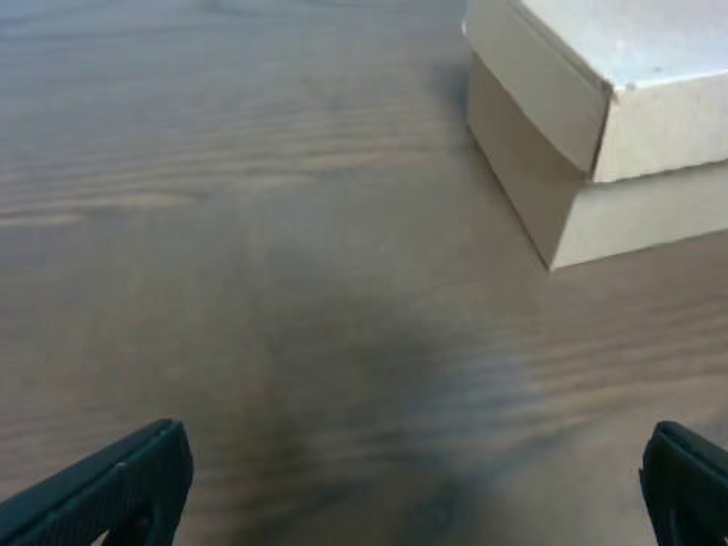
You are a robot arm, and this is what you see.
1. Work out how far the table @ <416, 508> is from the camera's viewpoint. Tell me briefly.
The depth of the table @ <416, 508> is 19.0 centimetres.
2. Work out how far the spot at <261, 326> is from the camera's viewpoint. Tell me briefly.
The depth of the spot at <261, 326> is 24.7 centimetres.
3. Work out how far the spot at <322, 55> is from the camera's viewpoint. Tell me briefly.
The depth of the spot at <322, 55> is 39.6 centimetres.
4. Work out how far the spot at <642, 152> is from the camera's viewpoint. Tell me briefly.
The depth of the spot at <642, 152> is 18.4 centimetres.
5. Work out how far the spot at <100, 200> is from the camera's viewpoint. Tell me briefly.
The depth of the spot at <100, 200> is 31.2 centimetres.
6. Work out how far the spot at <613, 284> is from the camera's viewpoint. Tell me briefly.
The depth of the spot at <613, 284> is 24.2 centimetres.
